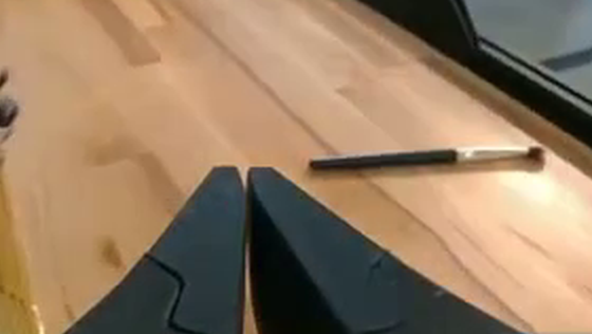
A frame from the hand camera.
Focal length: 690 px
the spot at (85, 229) camera depth = 337 millimetres.
the spot at (292, 239) camera depth = 82 millimetres.
the spot at (341, 136) camera depth = 415 millimetres.
the spot at (531, 117) camera depth = 445 millimetres.
the spot at (407, 203) camera depth = 372 millimetres.
